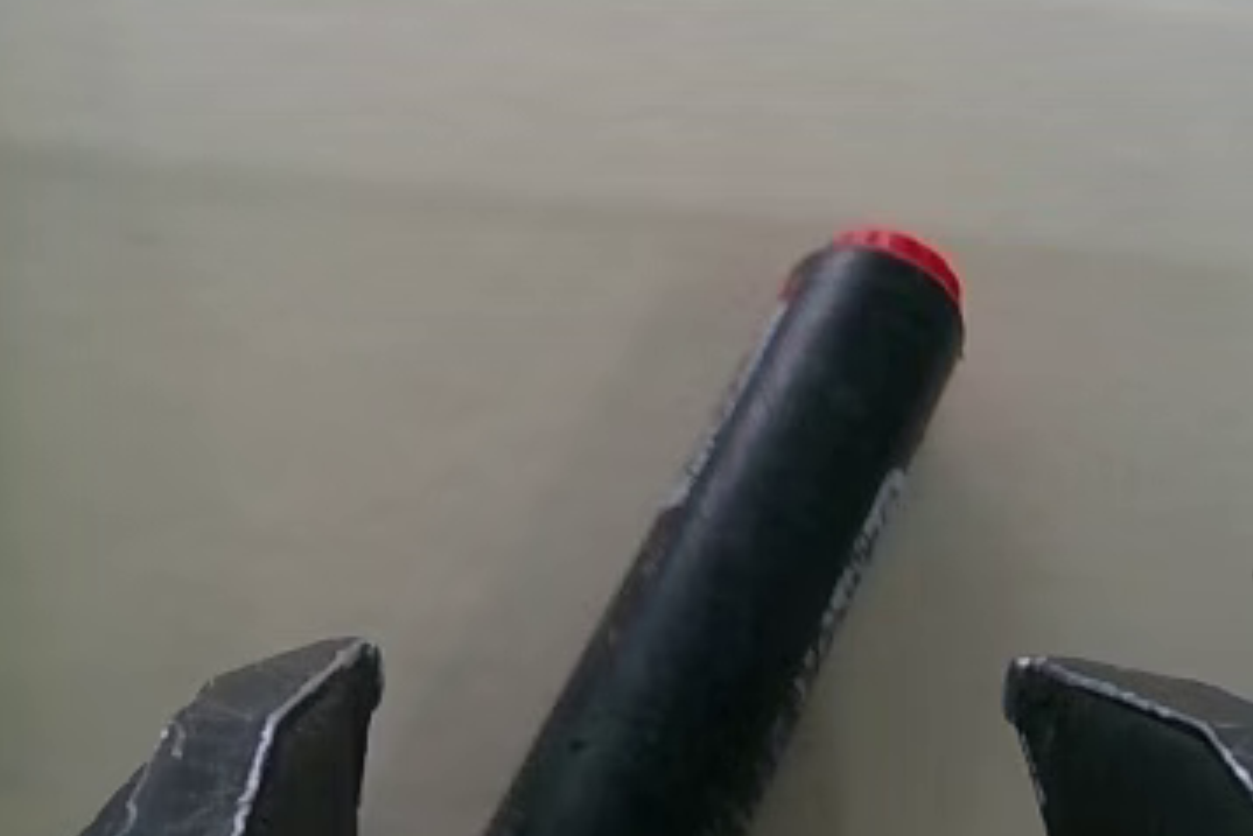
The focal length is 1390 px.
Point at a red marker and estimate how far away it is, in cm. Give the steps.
Position in the image: (680, 715)
Edges: (552, 710), (756, 803)
Size in the image = sqrt((756 - 552)**2 + (803 - 710)**2) = 224 px
Real size ~ 1.8 cm
Distance from the camera = focal length * real size / size in the image = 1390 * 1.8 / 224 = 11.2 cm
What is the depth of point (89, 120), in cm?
14.2
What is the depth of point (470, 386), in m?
0.136
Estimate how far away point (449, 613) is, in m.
0.124
